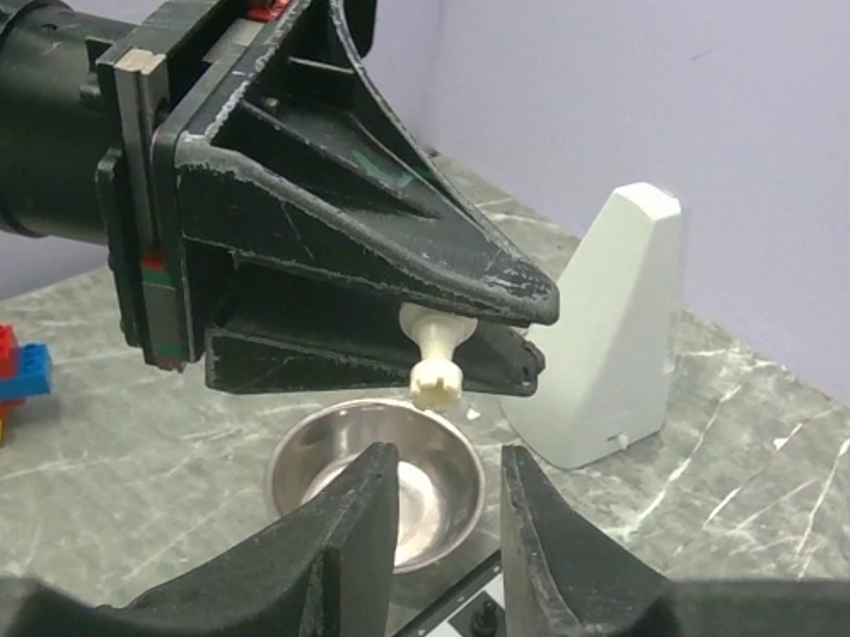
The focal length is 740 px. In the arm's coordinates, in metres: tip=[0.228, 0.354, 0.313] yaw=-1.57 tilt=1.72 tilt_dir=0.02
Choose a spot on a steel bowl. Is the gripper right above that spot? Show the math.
Steel bowl: pixel (442, 479)
Spot straight below the gripper: below the picture
Offset right in the picture ~ 0.017 m
Offset up in the picture ~ 0.234 m
Picture right, in the arm's axes = (cos(yaw), sin(yaw)) = (cos(-1.57), sin(-1.57)) = (0.001, -1.000)
Picture up, in the arm's axes = (-sin(yaw), cos(yaw)) = (1.000, 0.001)
Move = offset right * picture right + offset up * picture up = 0.017 * (0.001, -1.000) + 0.234 * (1.000, 0.001) = (0.234, -0.017) m
Goal = tip + move = (0.228, 0.354) + (0.234, -0.017) = (0.462, 0.337) m
Length of the move = sqrt(0.234**2 + (-0.017)**2) = 0.235 m
Lined up (within 0.02 m)? 0.235 >= 0.02, so no
